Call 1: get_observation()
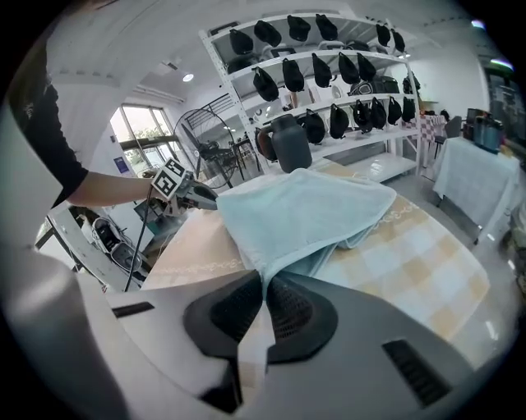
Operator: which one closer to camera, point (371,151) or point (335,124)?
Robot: Point (335,124)
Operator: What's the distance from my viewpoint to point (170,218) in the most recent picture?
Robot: About 2.80m
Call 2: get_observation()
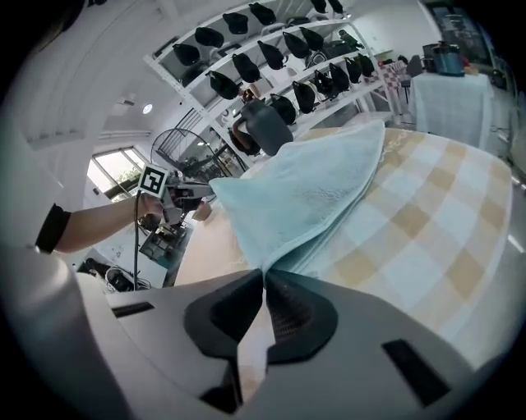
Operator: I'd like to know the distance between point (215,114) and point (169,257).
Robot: About 5.68m
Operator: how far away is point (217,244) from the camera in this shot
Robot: About 0.30m
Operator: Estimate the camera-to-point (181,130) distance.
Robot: About 4.79m
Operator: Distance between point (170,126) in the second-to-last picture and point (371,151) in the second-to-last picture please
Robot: About 7.34m
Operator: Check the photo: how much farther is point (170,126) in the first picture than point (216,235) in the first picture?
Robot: About 4.01m
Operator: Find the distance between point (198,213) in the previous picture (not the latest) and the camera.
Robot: About 0.55m
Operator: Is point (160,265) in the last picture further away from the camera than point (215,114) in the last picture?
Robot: No
